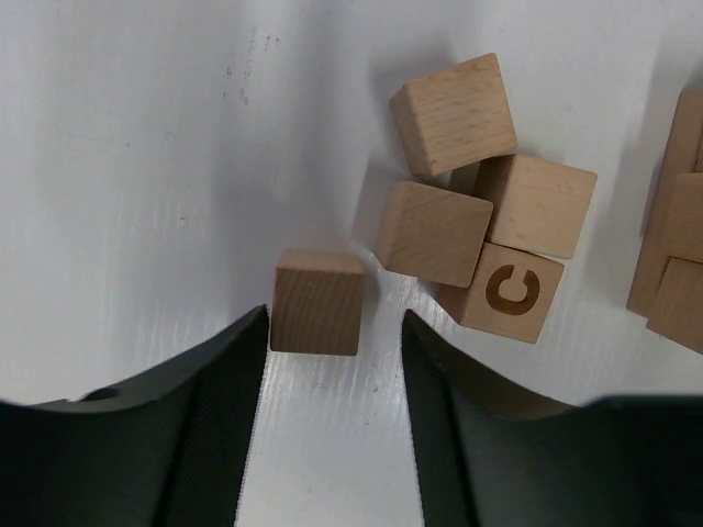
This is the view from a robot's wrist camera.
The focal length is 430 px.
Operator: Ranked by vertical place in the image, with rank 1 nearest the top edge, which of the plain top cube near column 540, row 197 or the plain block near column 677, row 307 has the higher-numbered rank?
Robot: the plain block
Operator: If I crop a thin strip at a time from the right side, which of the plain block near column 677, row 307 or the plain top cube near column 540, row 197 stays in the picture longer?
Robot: the plain top cube
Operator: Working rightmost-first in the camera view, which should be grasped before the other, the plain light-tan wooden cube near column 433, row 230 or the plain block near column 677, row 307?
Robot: the plain block
